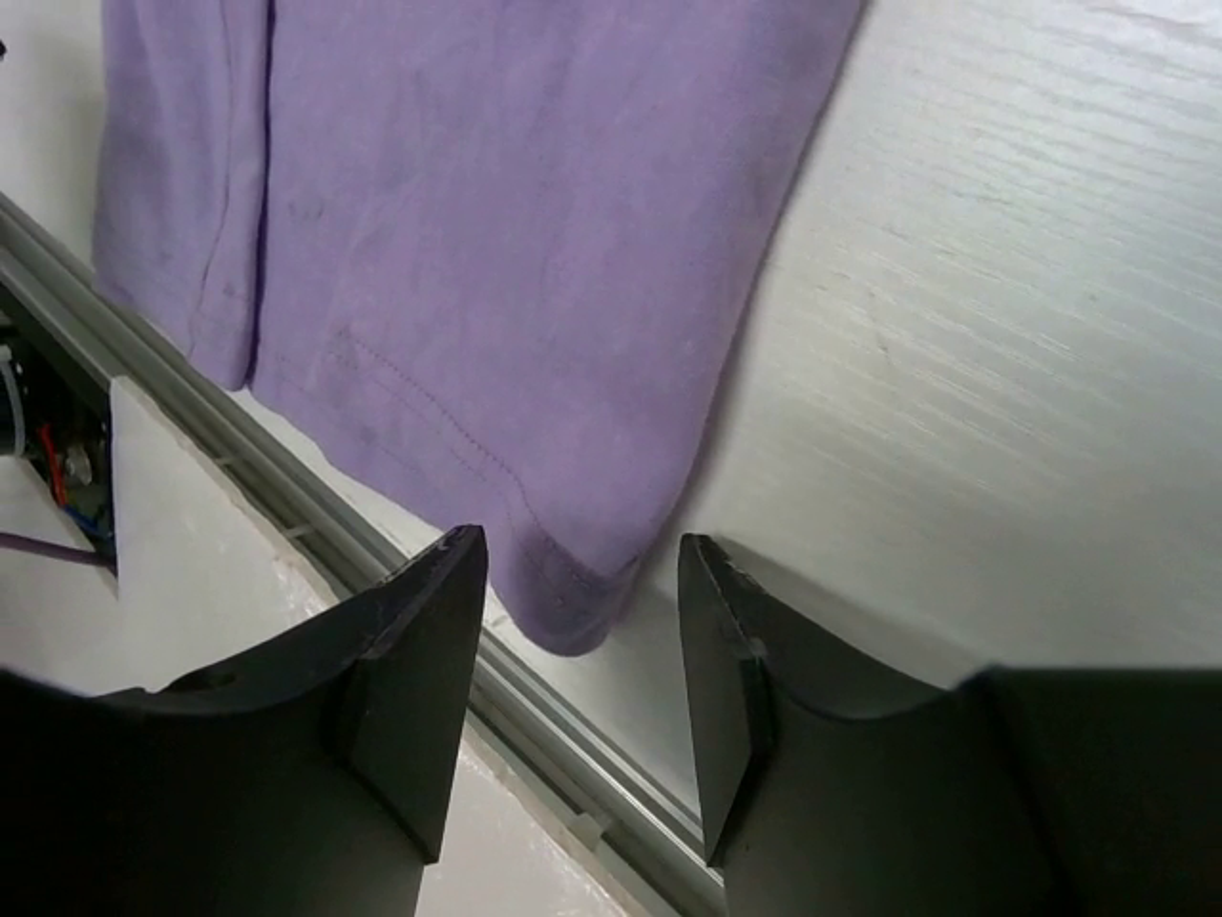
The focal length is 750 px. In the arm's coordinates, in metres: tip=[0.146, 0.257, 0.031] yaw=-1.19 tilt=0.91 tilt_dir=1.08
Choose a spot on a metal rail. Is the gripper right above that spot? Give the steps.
Metal rail: at (573, 746)
Where the gripper would land: (615, 539)
Error right in the image ~ -0.028 m
Error up in the image ~ -0.070 m
Image right, in the arm's axes = (cos(yaw), sin(yaw)) = (cos(-1.19), sin(-1.19)) = (0.372, -0.928)
Image up, in the arm's axes = (-sin(yaw), cos(yaw)) = (0.928, 0.372)
Move = error right * image right + error up * image up = -0.028 * (0.372, -0.928) + (-0.070) * (0.928, 0.372) = (-0.075, 0.000) m
Goal = tip + move = (0.146, 0.257) + (-0.075, 0.000) = (0.071, 0.257) m
Length of the move = sqrt((-0.075)**2 + 0.000**2) = 0.075 m
Lined up (within 0.02 m)? 0.075 >= 0.02, so no
